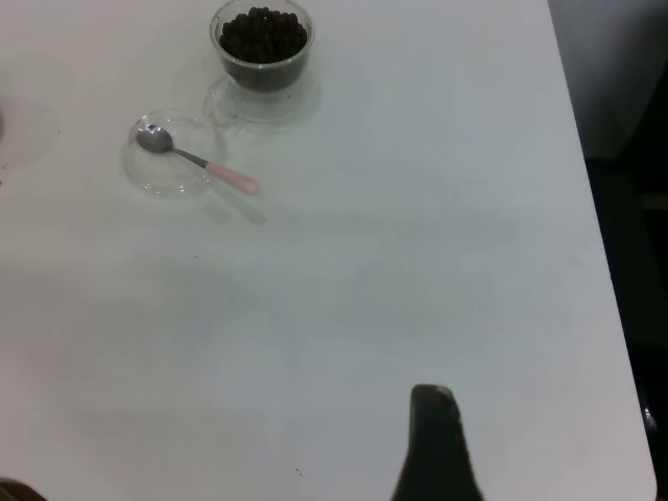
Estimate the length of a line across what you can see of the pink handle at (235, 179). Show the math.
Physical size ~ 5.1 cm
Opposite edges: (207, 165), (258, 190)
Apparent size = sqrt((258 - 207)**2 + (190 - 165)**2) = 57 px
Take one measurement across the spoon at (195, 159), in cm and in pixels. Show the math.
Physical size ~ 11.7 cm
Opposite edges: (139, 131), (257, 190)
Apparent size = sqrt((257 - 139)**2 + (190 - 131)**2) = 132 px
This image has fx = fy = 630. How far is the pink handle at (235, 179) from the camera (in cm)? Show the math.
Depth = focal length * physical size / apparent size = 630 * 5.1 / 57 = 56.4 cm
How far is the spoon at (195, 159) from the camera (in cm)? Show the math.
Depth = focal length * physical size / apparent size = 630 * 11.7 / 132 = 55.8 cm
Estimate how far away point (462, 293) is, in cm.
50.0
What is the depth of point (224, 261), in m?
0.504
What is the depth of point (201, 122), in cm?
56.9
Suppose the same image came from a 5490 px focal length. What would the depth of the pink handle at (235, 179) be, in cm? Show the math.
Depth = focal length * physical size / apparent size = 5490 * 5.1 / 57 = 491.2 cm
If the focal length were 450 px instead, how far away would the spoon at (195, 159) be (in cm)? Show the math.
Depth = focal length * physical size / apparent size = 450 * 11.7 / 132 = 39.9 cm
